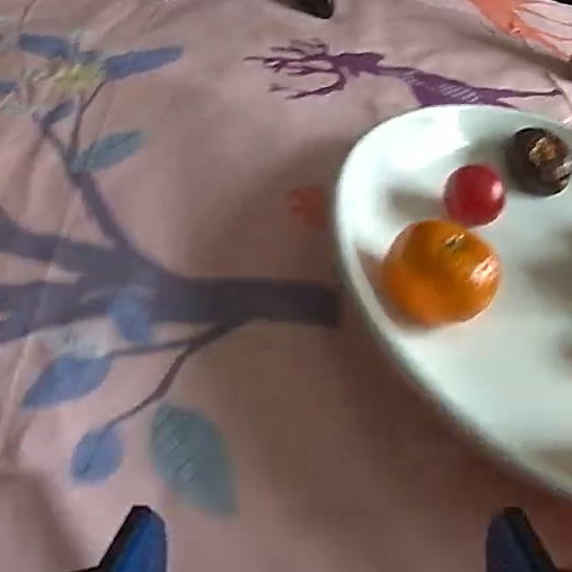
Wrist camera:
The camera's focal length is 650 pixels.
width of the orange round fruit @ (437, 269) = 43 mm.
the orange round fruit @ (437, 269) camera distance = 239 mm.
